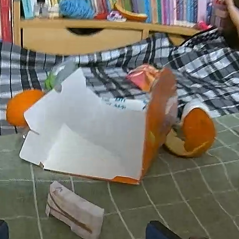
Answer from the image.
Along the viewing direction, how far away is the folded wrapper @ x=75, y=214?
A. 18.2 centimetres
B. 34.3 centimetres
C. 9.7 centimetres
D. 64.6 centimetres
A
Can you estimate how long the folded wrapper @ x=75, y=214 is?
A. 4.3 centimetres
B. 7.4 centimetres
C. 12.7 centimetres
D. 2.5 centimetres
A
